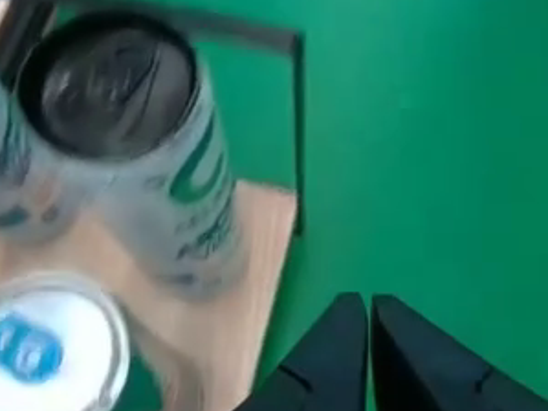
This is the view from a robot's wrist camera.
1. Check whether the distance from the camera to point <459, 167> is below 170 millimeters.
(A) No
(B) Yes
(A) No
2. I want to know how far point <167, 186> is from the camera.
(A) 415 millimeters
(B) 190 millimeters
(B) 190 millimeters
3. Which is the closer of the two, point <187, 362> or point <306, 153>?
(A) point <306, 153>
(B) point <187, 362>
(B) point <187, 362>
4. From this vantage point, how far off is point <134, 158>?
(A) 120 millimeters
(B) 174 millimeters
(B) 174 millimeters
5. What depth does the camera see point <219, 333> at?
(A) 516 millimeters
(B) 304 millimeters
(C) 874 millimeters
(B) 304 millimeters
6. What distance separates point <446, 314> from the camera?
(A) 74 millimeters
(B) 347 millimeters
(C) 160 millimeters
(B) 347 millimeters
